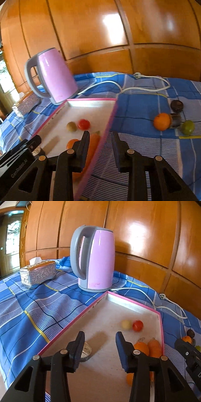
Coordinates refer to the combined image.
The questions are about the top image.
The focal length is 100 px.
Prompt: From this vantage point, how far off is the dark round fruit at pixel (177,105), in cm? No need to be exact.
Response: 19

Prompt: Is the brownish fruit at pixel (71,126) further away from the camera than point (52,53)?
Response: No.

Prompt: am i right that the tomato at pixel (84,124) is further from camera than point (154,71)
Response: No.

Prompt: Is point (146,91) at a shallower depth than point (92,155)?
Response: No.

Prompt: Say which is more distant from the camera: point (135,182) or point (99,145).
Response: point (99,145)

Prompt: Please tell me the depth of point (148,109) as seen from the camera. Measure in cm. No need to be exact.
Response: 23

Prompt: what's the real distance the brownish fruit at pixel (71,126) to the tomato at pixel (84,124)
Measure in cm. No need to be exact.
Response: 3

